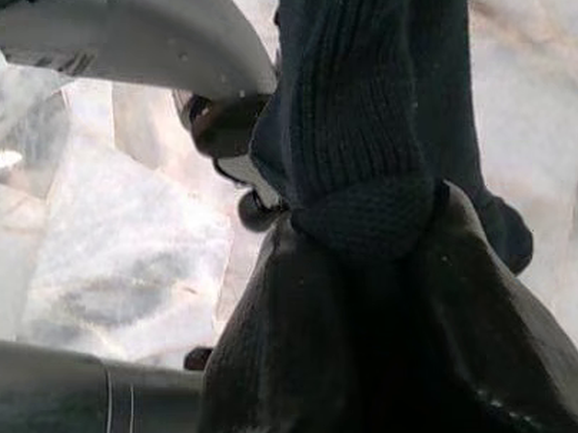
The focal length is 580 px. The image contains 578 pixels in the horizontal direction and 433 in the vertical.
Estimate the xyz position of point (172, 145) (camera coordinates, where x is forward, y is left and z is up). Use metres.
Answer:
(0.956, 0.189, 0.115)

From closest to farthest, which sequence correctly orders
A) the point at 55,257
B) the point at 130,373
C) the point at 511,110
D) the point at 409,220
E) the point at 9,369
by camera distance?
the point at 409,220
the point at 9,369
the point at 130,373
the point at 511,110
the point at 55,257

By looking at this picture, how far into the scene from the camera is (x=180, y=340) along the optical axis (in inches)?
34.34

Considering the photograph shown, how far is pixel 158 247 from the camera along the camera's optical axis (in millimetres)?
921

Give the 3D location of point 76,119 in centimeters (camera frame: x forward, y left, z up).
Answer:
(102.7, 37.0, 16.8)

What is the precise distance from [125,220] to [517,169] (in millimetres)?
606

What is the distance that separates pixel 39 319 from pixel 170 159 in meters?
0.343

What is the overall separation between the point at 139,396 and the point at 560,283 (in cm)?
61.7

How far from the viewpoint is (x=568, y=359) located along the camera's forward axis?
6.0cm

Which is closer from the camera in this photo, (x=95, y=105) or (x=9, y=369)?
(x=9, y=369)

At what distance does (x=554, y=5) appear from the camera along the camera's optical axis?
2.721 feet

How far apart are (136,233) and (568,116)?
66.6cm

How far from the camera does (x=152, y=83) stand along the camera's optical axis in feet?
1.265

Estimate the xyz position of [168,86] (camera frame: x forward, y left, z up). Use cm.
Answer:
(40.3, 8.2, 8.8)

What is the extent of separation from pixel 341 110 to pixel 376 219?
0.047 ft

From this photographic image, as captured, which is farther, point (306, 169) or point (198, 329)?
point (198, 329)

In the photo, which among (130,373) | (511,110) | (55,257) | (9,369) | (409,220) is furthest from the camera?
(55,257)

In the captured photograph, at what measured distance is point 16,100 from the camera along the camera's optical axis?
1.132 metres

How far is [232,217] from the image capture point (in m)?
0.891

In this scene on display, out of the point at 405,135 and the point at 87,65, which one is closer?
the point at 405,135

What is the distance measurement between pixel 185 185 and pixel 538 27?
574 mm

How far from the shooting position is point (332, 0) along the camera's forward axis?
0.223 feet

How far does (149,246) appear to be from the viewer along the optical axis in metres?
0.926
